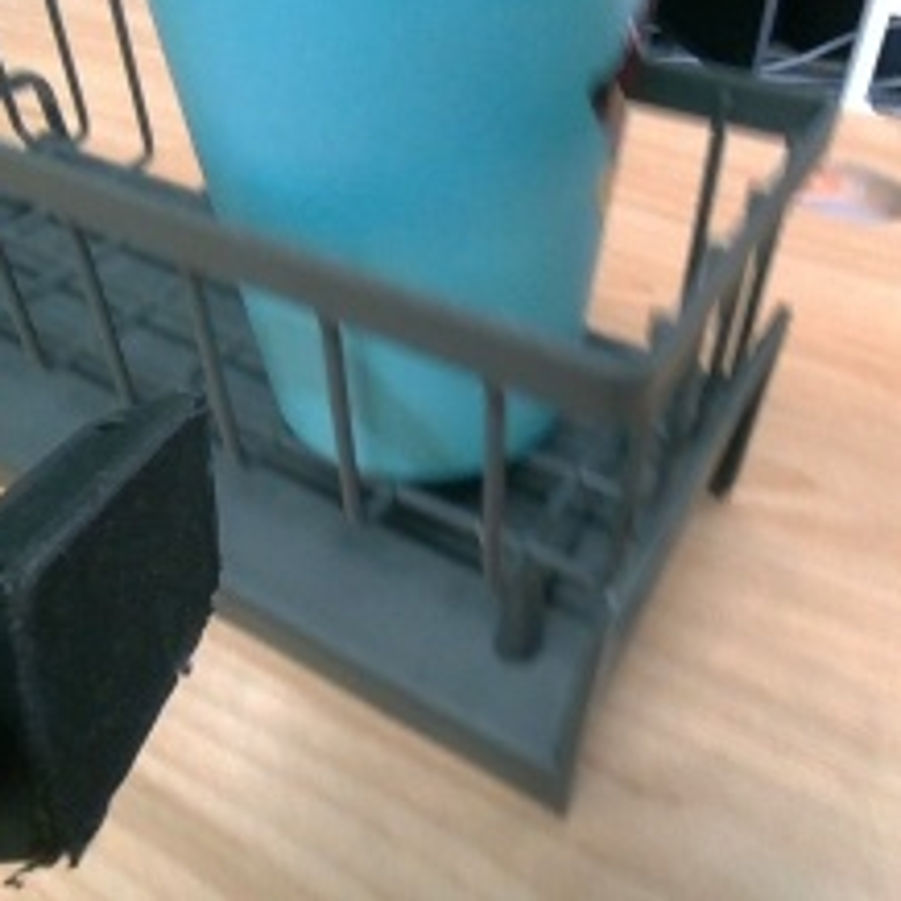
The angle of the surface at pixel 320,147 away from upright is 6°.
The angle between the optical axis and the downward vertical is 46°.
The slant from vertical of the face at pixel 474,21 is 8°.
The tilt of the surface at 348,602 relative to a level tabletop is 18°.
